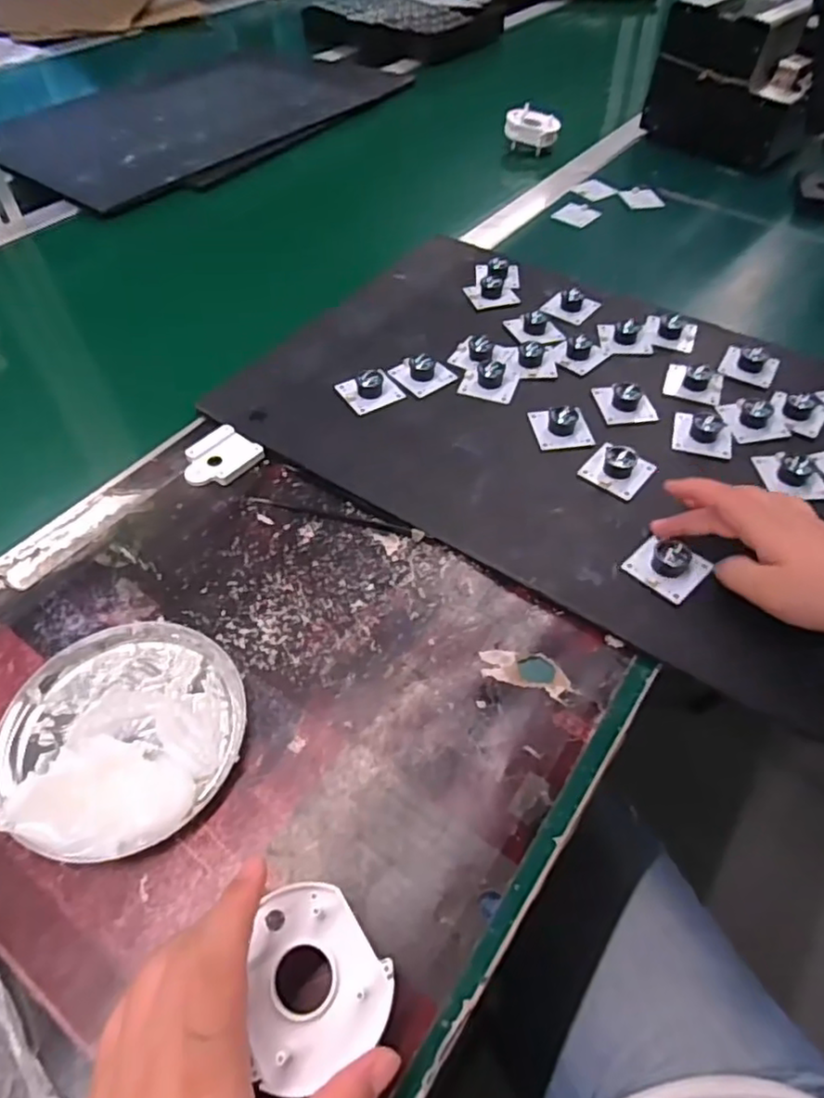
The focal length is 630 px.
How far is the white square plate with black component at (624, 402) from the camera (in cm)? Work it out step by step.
Edges: (591, 391), (658, 418)
Actual size ≈ 5.8 cm
Size in the image = √((658 - 591)² + (418 - 391)²) = 72 px
Depth = focal length × actual size / size in the image = 630 × 5.8 / 72 = 50.8 cm
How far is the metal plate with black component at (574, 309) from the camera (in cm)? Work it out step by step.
Edges: (541, 308), (600, 306)
Actual size ≈ 5.6 cm
Size in the image = √((600 - 541)² + (308 - 306)²) = 59 px
Depth = focal length × actual size / size in the image = 630 × 5.6 / 59 = 59.8 cm
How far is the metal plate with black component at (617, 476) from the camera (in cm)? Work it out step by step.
Edges: (592, 454), (640, 490)
Actual size ≈ 4.3 cm
Size in the image = √((640 - 592)² + (490 - 454)²) = 60 px
Depth = focal length × actual size / size in the image = 630 × 4.3 / 60 = 45.1 cm
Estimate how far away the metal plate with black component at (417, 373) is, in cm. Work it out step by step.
Edges: (386, 371), (457, 379)
Actual size ≈ 6.0 cm
Size in the image = √((457 - 386)² + (379 - 371)²) = 71 px
Depth = focal length × actual size / size in the image = 630 × 6.0 / 71 = 53.2 cm
